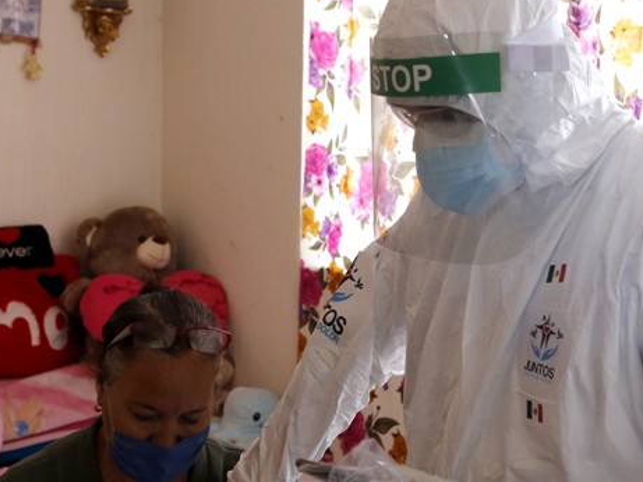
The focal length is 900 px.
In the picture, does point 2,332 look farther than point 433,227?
Yes

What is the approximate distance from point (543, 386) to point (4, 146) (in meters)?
2.31

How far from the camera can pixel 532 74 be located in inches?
42.7

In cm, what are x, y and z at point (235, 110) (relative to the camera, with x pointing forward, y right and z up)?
(292, -28, 42)

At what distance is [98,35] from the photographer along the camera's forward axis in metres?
3.07

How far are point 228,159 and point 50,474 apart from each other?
1813 mm

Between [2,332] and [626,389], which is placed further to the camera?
[2,332]

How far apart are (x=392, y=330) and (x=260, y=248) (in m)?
1.48

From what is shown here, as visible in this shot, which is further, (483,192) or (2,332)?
(2,332)

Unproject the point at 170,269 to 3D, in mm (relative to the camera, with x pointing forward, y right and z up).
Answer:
(3095, -520, -99)

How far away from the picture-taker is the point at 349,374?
1.36 m

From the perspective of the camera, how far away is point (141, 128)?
10.7ft

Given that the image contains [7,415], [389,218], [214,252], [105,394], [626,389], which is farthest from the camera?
[214,252]

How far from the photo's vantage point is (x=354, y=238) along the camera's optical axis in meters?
2.55

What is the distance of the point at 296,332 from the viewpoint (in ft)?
8.85

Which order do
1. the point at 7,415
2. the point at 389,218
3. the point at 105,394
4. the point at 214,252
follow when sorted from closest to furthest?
the point at 105,394 < the point at 389,218 < the point at 7,415 < the point at 214,252

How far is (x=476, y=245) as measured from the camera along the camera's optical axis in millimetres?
1215

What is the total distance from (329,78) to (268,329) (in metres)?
0.80

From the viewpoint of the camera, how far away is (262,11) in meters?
2.77

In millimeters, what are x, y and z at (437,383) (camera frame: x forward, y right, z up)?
(1243, 157, -196)

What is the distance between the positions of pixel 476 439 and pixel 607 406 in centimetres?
19

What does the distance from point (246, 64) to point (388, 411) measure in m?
1.19

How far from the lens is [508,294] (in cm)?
117
